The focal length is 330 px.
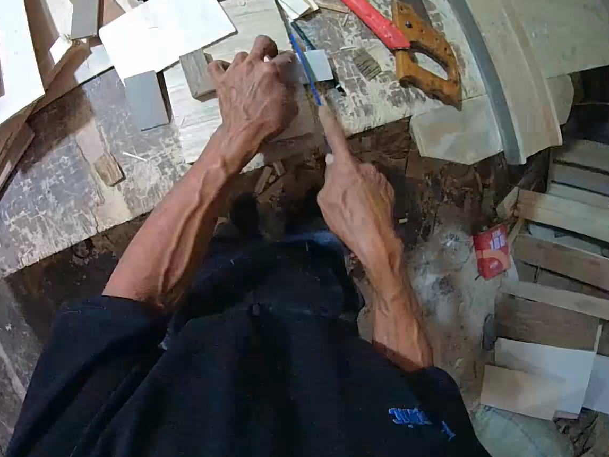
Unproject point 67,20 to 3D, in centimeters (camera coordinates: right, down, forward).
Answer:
(-33.8, -32.0, 31.7)

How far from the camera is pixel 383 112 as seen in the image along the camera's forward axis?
445mm

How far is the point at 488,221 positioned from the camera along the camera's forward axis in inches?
59.44

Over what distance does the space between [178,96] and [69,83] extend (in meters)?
0.179

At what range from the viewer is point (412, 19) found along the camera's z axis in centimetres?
40.6

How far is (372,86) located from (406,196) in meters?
1.065

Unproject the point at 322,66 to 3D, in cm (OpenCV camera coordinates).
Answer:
(3.1, -21.4, 39.8)

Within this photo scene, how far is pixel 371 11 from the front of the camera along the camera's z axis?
15.48 inches

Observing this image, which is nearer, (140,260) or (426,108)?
(140,260)

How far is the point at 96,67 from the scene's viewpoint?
348 millimetres

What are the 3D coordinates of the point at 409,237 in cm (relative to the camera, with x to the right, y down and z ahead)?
(49.2, 4.3, 146.6)

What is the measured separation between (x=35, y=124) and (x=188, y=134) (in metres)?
0.254

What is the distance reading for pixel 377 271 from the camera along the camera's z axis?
0.320m

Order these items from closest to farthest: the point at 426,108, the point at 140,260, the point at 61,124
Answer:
1. the point at 140,260
2. the point at 61,124
3. the point at 426,108

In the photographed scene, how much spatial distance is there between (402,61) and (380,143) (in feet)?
3.174

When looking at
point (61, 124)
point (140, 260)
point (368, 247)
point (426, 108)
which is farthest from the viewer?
point (426, 108)

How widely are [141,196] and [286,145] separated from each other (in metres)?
0.211

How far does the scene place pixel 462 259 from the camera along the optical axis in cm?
153.1

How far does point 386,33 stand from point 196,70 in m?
0.272

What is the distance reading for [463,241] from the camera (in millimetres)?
1516

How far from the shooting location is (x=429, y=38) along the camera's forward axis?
1.361 ft

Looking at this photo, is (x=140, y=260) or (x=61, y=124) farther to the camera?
(x=61, y=124)
